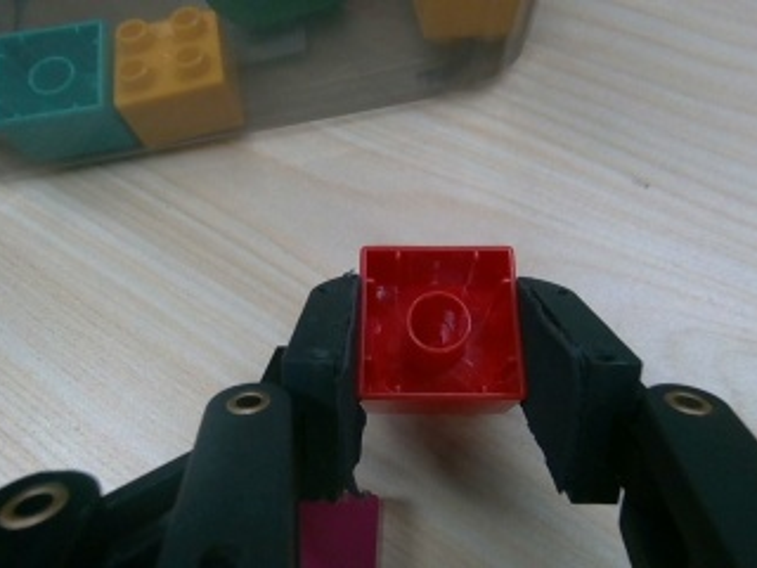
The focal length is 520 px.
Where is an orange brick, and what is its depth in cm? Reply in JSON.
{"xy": [176, 100], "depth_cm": 14.6}
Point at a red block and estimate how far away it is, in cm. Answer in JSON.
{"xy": [441, 360], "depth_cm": 9.1}
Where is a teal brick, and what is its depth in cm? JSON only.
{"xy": [55, 119], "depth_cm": 14.3}
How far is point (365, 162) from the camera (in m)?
0.159
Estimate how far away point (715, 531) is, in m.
0.048
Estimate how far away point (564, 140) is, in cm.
15.8
